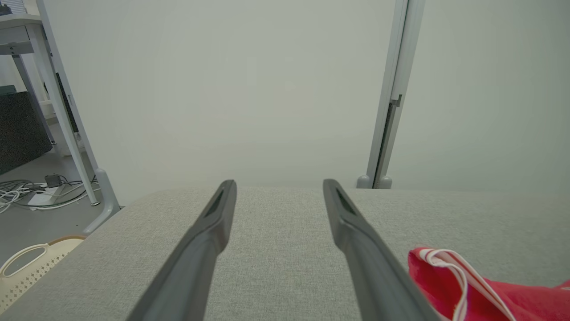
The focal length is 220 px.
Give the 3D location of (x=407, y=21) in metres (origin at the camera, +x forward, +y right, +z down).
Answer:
(0.553, 0.320, -0.386)

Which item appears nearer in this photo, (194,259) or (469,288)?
(194,259)

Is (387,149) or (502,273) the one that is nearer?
(502,273)

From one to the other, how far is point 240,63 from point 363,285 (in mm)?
670

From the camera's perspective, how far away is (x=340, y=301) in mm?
210

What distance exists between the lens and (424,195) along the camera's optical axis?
41.0 cm

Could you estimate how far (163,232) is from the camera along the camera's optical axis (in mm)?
313

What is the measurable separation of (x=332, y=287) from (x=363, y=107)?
56.3 cm

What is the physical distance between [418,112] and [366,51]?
0.782 ft

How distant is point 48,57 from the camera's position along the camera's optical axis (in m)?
0.696

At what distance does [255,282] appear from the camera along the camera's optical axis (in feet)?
0.763

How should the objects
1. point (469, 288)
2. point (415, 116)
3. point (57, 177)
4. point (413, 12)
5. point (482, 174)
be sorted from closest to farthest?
1. point (469, 288)
2. point (413, 12)
3. point (415, 116)
4. point (482, 174)
5. point (57, 177)

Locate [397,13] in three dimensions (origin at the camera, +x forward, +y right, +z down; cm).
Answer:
(54.6, 29.1, -40.0)

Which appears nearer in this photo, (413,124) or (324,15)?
(324,15)

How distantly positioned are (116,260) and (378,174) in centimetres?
73.3

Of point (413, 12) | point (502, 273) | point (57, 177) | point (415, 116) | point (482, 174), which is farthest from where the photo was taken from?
point (57, 177)

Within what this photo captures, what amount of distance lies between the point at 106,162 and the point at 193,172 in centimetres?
33.8

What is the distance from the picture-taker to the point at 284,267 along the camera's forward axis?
0.815ft

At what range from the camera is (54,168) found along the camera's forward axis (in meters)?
1.349

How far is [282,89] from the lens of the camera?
2.121 feet

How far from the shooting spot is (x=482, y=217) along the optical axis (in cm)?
32.7

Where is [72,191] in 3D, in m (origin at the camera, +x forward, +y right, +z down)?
(1.123, -1.137, 0.118)

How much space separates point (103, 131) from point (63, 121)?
0.866 feet
